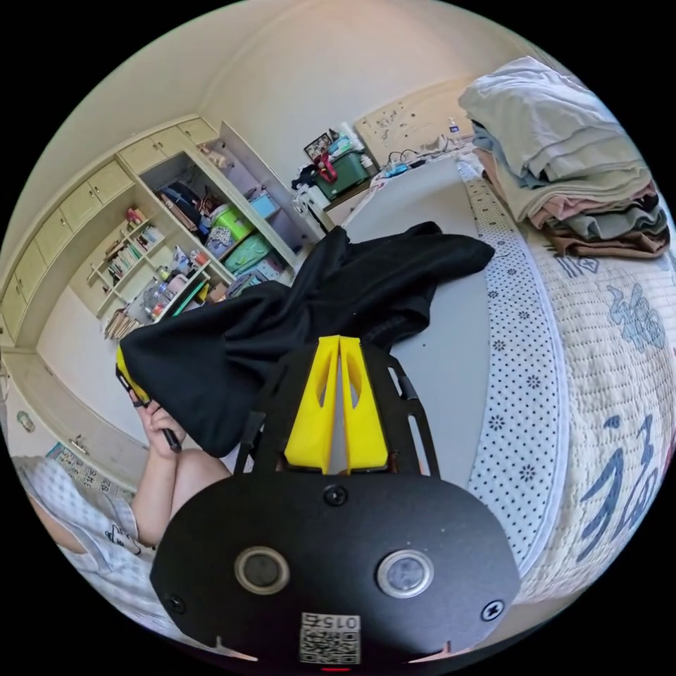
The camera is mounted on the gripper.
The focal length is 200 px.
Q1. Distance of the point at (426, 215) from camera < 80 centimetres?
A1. yes

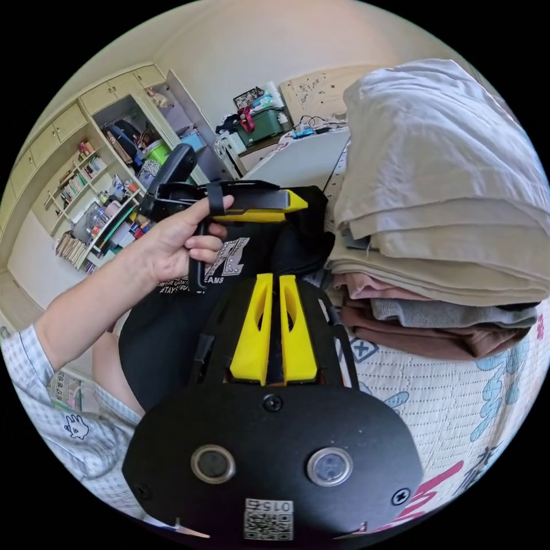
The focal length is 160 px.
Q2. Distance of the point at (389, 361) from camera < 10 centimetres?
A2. no

